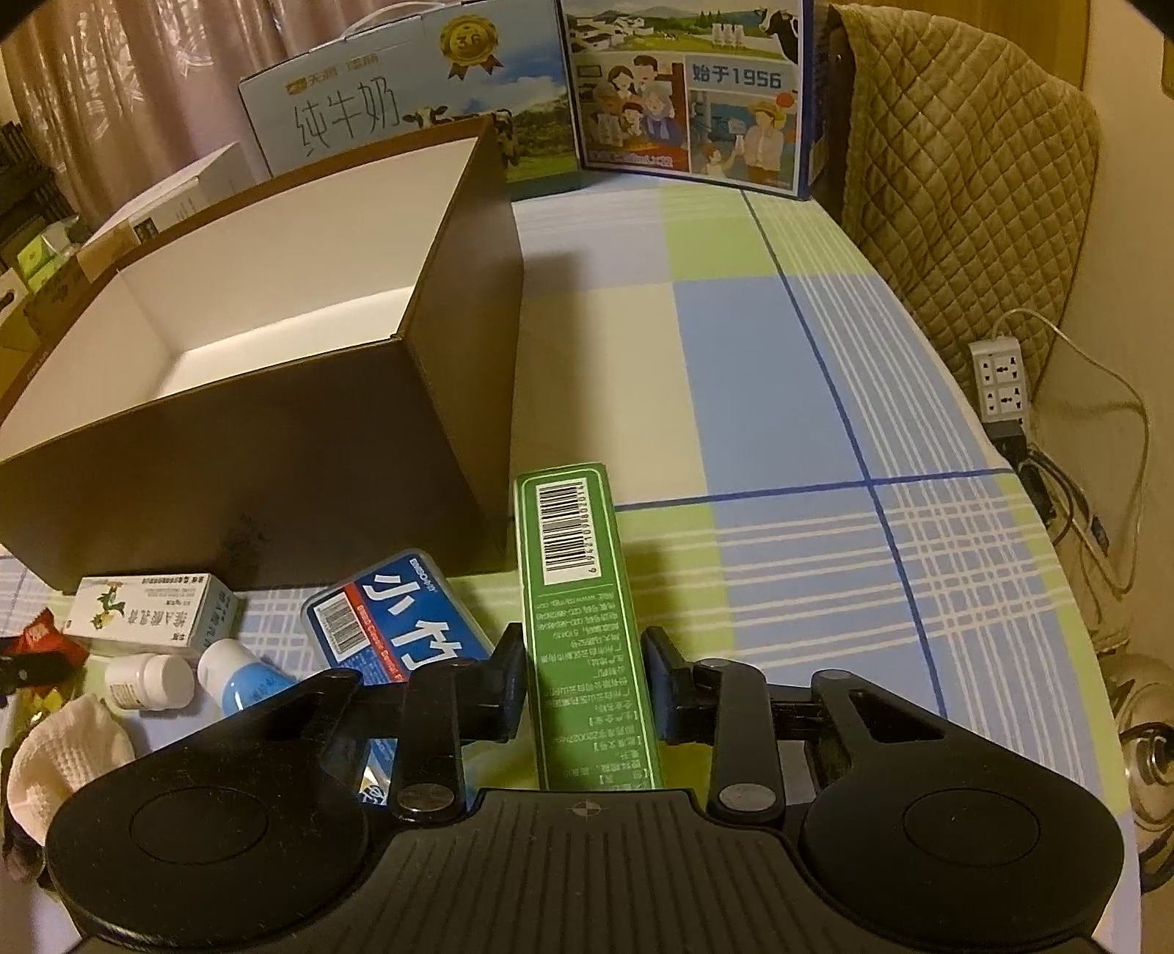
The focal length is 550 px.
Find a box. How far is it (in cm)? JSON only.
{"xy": [283, 392], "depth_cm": 13.7}
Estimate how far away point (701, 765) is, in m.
0.155
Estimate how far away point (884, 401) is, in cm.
25.3
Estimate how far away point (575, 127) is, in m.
0.398
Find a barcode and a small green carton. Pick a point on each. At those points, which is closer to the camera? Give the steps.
Barcode: pixel (564, 505), depth ~ 15.2 cm
Small green carton: pixel (588, 690), depth ~ 12.0 cm
Depths: 12.0 < 15.2
Answer: small green carton
